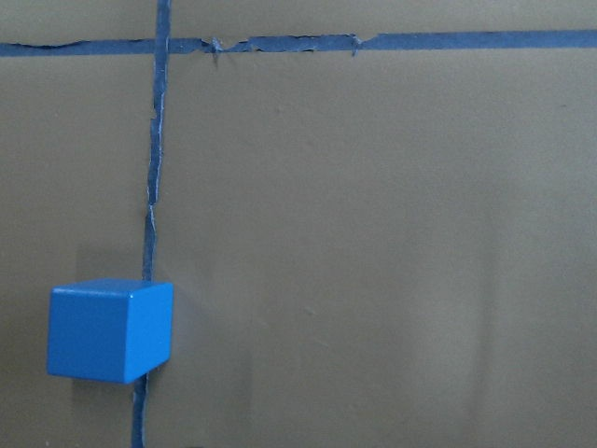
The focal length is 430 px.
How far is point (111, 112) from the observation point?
28.7cm

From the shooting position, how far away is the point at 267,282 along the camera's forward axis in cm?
26.9

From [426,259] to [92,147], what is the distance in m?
0.23

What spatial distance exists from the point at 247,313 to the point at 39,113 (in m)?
0.20

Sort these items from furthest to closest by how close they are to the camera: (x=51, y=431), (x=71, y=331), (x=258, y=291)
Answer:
(x=51, y=431) > (x=258, y=291) > (x=71, y=331)

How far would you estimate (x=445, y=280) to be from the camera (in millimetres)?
252

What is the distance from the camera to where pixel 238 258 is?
10.73 inches

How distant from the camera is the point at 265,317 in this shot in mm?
269

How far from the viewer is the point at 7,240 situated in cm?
29.9

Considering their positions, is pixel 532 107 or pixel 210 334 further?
pixel 210 334

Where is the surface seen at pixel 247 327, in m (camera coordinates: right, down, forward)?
(-0.033, 0.066, 0.271)

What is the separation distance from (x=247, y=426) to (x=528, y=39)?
0.28 metres

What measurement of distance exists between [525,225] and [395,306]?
0.286 ft

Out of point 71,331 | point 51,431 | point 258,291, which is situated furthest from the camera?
point 51,431

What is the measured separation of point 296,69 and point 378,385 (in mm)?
198

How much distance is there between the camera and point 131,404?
283 millimetres

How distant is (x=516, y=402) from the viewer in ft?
0.81

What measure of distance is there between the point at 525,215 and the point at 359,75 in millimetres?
127

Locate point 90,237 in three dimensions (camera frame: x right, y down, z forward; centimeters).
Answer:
(-14.0, 1.0, 28.9)

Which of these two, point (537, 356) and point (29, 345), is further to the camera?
point (29, 345)

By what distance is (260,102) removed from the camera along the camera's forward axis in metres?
0.27

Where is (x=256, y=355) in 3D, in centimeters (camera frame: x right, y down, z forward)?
(-2.7, 8.3, 27.0)

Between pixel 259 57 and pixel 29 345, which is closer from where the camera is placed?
pixel 259 57
